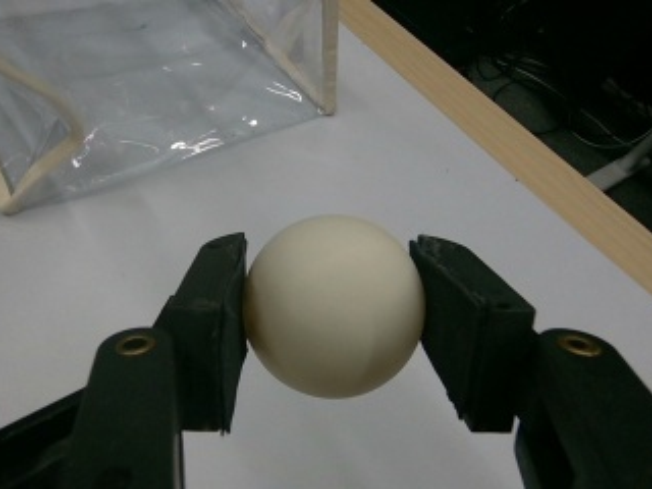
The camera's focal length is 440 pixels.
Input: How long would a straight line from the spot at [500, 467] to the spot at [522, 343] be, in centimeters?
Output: About 19.2 cm.
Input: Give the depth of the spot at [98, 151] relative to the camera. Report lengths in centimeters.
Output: The spot at [98, 151] sits about 28.5 cm away.
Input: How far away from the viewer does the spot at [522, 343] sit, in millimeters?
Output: I'd estimate 74 mm.
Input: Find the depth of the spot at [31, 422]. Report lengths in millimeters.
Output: Close to 60 mm.
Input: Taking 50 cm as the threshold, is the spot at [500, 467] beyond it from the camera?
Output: no
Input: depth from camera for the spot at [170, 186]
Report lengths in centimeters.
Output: Maybe 28.3 cm.
